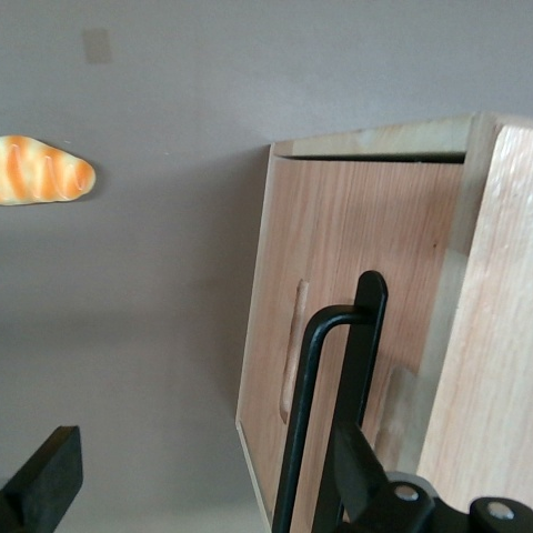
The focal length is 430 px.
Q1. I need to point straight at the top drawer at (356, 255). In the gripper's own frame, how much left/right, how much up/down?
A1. 8.3 centimetres right, 4.7 centimetres up.

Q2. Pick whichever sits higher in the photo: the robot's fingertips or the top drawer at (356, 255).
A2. The top drawer at (356, 255).

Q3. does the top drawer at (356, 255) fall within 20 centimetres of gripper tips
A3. Yep.

